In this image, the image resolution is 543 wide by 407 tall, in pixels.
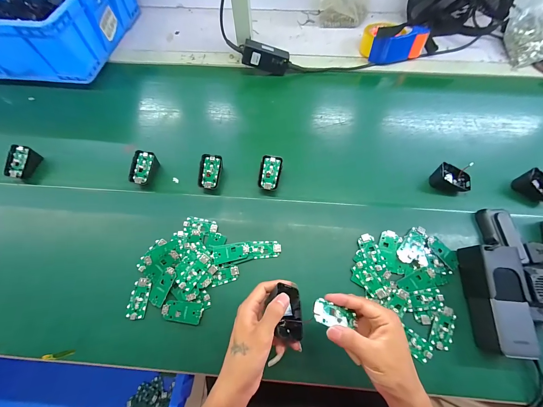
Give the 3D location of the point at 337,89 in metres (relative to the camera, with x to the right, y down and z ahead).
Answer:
(0.201, -0.348, 0.728)

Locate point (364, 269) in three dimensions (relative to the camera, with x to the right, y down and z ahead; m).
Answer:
(0.161, 0.115, 0.412)

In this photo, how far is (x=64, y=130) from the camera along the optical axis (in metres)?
0.688

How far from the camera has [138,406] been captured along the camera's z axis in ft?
2.137

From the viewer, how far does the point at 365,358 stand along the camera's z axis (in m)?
0.273

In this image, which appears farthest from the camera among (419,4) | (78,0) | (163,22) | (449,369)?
(163,22)

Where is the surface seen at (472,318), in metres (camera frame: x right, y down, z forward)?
(0.325, 0.186, 0.386)

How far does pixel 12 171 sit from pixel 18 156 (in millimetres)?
33

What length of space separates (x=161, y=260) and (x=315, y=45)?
2.304 ft

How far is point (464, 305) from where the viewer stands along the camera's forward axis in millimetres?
398

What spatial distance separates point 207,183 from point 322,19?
2.156 ft

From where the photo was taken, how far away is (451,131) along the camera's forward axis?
55.1cm

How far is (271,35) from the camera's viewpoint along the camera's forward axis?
0.721 metres

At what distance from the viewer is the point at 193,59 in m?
0.669

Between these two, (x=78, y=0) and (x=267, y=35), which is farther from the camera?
(x=267, y=35)

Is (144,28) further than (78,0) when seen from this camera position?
Yes

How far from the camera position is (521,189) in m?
0.471

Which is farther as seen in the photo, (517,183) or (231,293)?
(517,183)

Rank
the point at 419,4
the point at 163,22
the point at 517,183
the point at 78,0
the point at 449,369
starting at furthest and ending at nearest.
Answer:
the point at 163,22, the point at 419,4, the point at 78,0, the point at 517,183, the point at 449,369

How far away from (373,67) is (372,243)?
1.667ft

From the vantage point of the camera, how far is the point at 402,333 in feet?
0.949

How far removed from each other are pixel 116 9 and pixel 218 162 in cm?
61.2

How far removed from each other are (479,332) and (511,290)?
0.267ft
